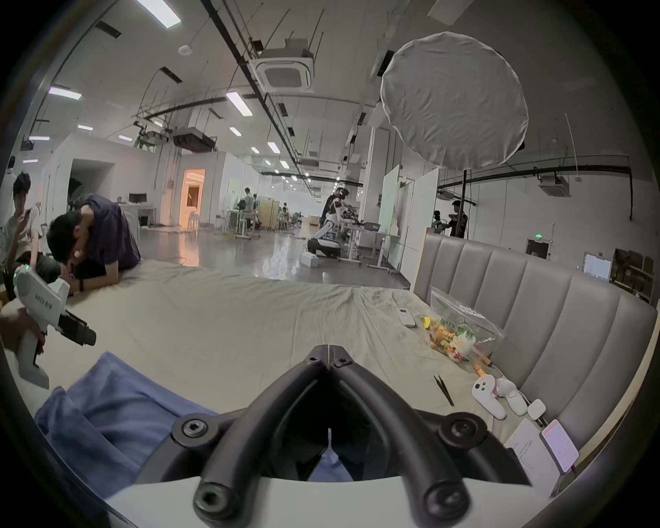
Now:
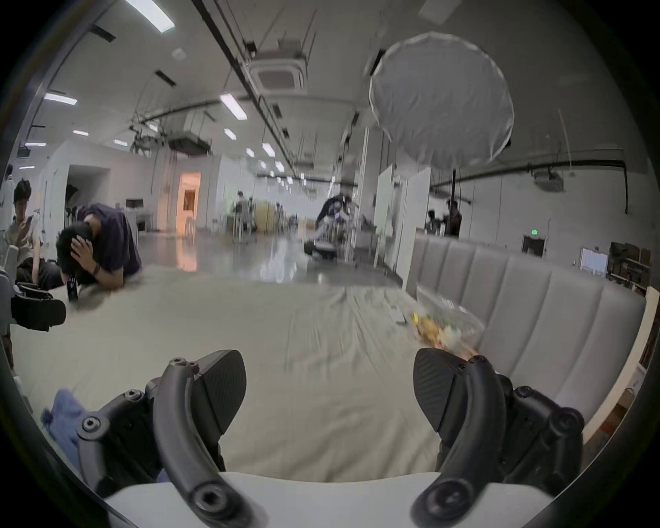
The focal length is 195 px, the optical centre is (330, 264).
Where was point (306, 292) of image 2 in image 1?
[311, 291]
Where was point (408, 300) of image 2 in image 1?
[418, 303]
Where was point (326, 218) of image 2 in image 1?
[329, 216]
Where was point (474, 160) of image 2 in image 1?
[487, 161]
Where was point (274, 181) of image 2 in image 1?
[278, 178]
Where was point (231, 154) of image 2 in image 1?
[235, 151]
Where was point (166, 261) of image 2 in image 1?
[167, 255]
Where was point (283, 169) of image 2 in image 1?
[288, 167]
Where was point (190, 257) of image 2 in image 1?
[193, 252]
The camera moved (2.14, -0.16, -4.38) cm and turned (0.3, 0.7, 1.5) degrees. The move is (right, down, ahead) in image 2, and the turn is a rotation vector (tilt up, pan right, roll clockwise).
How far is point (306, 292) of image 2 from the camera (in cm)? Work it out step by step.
In image 1: (311, 291)
Lens distortion: small
Without the rotation = (311, 291) rotated by (-0.3, -0.7, -1.5) degrees = (309, 293)
Disparity in x = 309 - 306 = 3 px, too small to triangulate
Depth by eye ~ 94.3 cm
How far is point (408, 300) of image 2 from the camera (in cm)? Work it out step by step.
In image 1: (418, 303)
Lens distortion: too large to triangulate
Depth by eye ~ 95.9 cm
